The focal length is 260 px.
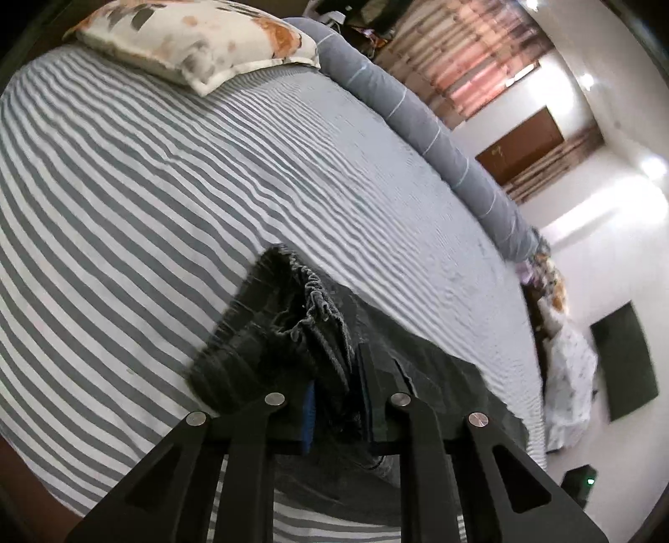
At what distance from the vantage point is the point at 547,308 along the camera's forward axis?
1607mm

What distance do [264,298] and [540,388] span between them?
1204 millimetres

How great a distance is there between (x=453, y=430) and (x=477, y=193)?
110.2cm

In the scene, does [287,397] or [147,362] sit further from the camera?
[147,362]

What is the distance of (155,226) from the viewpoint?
6.88 inches

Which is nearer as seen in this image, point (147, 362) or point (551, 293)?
point (147, 362)

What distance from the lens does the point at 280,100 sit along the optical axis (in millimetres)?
396

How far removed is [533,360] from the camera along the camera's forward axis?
849mm

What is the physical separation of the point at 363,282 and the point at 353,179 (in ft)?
0.66

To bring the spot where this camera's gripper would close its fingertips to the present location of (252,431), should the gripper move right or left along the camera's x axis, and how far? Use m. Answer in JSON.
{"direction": "left", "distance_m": 0.022}

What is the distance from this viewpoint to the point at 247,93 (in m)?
0.34

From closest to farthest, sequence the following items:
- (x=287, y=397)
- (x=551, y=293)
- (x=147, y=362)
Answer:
(x=287, y=397)
(x=147, y=362)
(x=551, y=293)

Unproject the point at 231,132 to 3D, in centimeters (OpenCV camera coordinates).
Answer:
(-13.5, -19.6, 27.7)

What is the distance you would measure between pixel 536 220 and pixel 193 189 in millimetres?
3882

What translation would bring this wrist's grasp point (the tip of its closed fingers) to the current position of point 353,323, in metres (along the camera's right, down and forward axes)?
(0.018, 0.006, 0.118)

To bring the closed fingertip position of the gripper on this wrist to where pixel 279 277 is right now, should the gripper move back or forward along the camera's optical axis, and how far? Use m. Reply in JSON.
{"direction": "forward", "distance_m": 0.091}

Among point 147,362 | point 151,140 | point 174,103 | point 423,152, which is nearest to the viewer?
point 147,362

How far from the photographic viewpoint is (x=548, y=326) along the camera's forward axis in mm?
1545

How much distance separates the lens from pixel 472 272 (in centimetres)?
62.4

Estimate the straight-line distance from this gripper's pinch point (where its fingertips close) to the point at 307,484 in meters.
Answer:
0.11

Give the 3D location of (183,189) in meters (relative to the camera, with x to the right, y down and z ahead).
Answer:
(-0.145, -0.089, 0.204)

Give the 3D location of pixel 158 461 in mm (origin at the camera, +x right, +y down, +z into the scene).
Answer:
(-44, 45, 41)

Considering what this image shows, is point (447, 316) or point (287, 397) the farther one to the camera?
point (447, 316)

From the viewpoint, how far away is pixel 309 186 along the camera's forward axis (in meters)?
0.33

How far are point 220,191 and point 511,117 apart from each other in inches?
152.41

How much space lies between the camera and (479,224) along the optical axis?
3.329ft

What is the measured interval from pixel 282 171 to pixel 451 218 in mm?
591
